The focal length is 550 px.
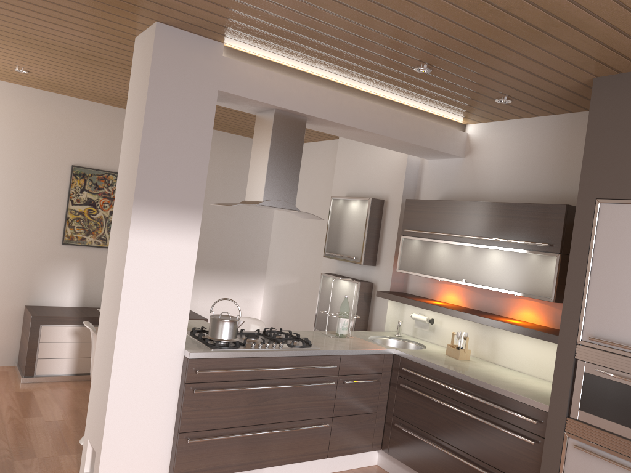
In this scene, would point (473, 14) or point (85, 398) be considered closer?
point (473, 14)

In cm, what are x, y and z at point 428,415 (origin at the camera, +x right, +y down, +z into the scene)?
(76, 121, 369)

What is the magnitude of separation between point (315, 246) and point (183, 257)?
2.96m

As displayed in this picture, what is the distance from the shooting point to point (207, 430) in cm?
323

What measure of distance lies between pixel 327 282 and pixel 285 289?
4.24ft

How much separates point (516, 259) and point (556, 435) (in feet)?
3.65

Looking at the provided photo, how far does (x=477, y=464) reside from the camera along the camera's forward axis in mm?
3333

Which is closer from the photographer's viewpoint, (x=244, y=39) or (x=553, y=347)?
(x=244, y=39)

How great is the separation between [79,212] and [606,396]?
16.0ft

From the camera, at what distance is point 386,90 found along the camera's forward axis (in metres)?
3.72

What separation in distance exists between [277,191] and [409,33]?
133 cm

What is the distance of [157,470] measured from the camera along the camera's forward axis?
10.4ft

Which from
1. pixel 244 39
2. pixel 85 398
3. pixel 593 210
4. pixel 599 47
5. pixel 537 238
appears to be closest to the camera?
pixel 599 47

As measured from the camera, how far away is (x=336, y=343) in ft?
13.0

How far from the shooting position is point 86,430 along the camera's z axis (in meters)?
3.27

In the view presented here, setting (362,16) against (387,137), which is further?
(387,137)

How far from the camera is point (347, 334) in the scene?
422 centimetres

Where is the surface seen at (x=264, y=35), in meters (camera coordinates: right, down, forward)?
(-0.27, -1.08, 2.94)

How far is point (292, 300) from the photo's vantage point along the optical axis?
6.27 m

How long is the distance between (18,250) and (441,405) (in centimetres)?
417

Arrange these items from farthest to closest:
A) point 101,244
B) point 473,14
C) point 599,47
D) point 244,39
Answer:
point 101,244, point 244,39, point 599,47, point 473,14

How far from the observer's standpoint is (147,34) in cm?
307

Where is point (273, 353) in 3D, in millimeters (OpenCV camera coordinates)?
(-266, 735, 3439)
